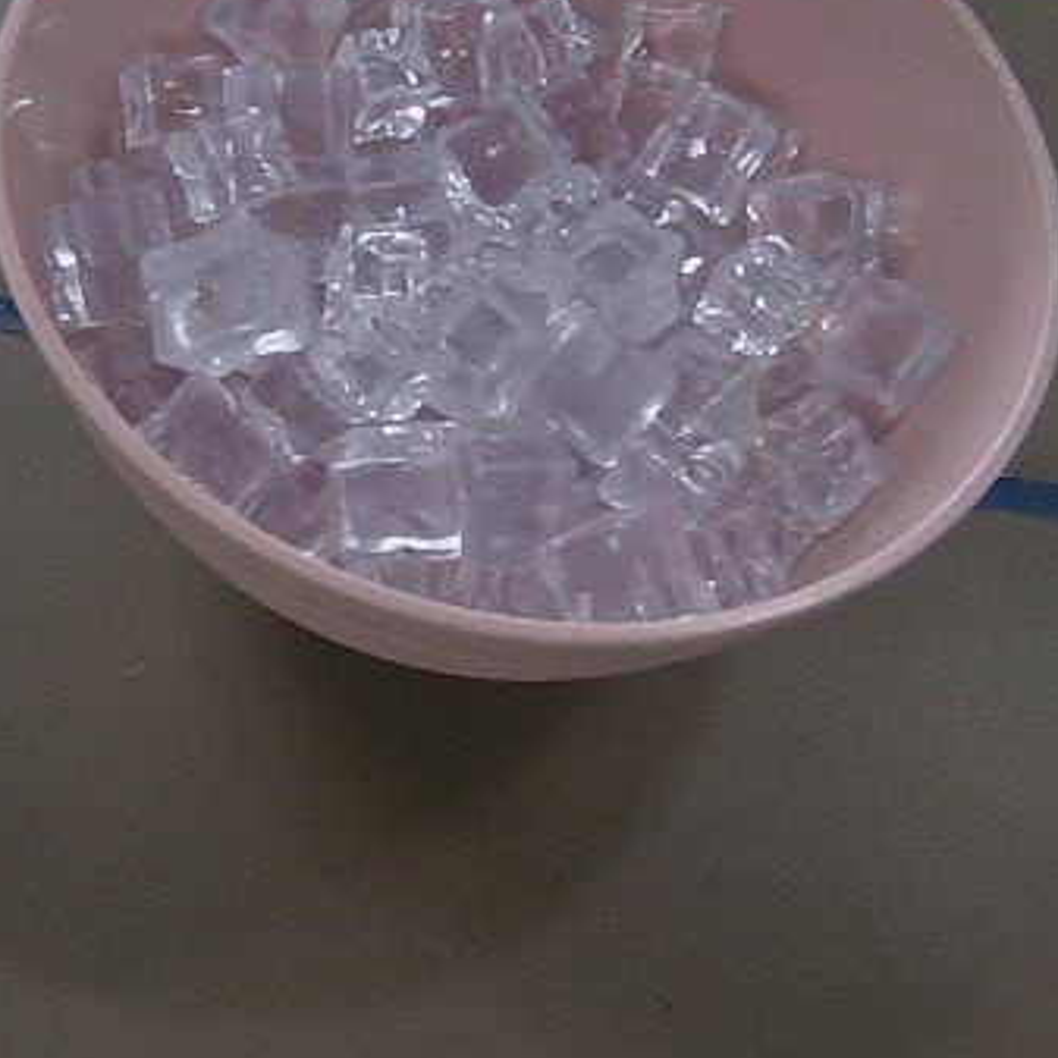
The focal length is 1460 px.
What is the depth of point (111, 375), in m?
0.269
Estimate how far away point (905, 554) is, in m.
0.234
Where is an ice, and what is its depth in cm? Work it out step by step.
Position in the image: (277, 7)
Opposite edges: (208, 6), (346, 6)
Span in the image = 346 - 208 = 138 px
Actual span ≈ 3.1 cm
Distance from the camera = focal length · actual span / span in the image = 1460 · 3.1 / 138 = 32.8 cm
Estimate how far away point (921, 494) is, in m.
0.262
